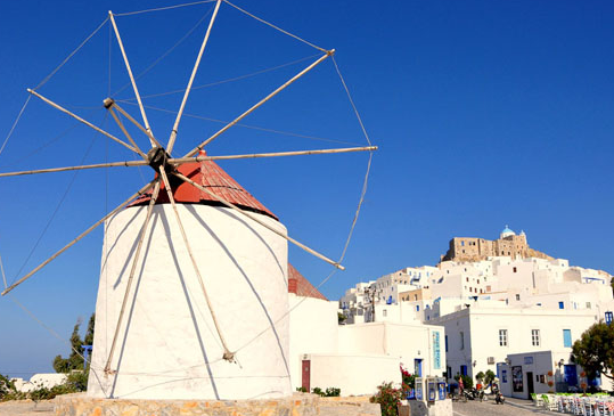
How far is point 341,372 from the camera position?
68.7 feet

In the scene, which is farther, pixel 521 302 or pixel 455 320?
pixel 521 302

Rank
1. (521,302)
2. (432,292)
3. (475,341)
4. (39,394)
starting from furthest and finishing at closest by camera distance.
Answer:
(432,292) > (521,302) > (475,341) > (39,394)

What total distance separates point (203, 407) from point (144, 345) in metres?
1.95

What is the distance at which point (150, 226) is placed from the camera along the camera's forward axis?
12.5m

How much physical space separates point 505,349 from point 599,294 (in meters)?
20.5

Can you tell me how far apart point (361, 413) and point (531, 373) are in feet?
69.1

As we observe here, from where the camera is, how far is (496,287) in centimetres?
6978

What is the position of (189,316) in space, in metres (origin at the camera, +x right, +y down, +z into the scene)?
(-2.55, 2.35, 11.88)

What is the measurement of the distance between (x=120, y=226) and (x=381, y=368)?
13.1 meters

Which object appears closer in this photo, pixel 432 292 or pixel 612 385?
pixel 612 385

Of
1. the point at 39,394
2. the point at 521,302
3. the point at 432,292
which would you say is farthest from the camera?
the point at 432,292

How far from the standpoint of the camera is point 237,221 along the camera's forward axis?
12933 mm

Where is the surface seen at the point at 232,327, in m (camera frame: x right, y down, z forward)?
(-1.66, 2.68, 12.23)

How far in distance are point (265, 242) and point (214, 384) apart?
358 cm

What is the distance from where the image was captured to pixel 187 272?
12140 millimetres

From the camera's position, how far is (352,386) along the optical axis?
2093cm

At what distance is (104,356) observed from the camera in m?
12.4

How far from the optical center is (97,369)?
12437mm

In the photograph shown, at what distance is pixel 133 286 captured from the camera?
1220 centimetres

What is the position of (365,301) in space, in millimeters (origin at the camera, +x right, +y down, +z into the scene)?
(8373, 13522, 79071)

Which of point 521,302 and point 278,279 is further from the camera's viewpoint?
point 521,302

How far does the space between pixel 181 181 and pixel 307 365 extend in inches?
427
